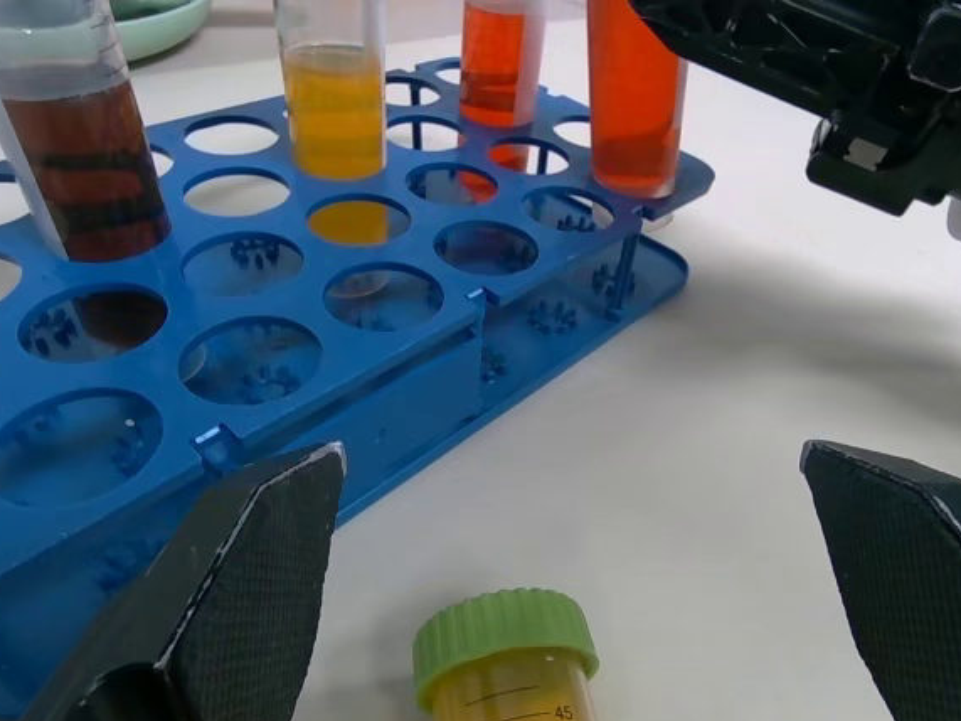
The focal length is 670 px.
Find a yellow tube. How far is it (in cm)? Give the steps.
Location: (514, 715)
Opposite edges: (429, 714), (590, 695)
Size in the image = √((590 - 429)² + (714 - 695)²) = 162 px
Physical size ≈ 3.1 cm
Distance from the camera = focal length · physical size / size in the image = 670 · 3.1 / 162 = 12.8 cm
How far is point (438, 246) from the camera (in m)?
0.190
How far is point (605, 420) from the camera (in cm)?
20.4
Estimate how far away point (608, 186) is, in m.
0.222
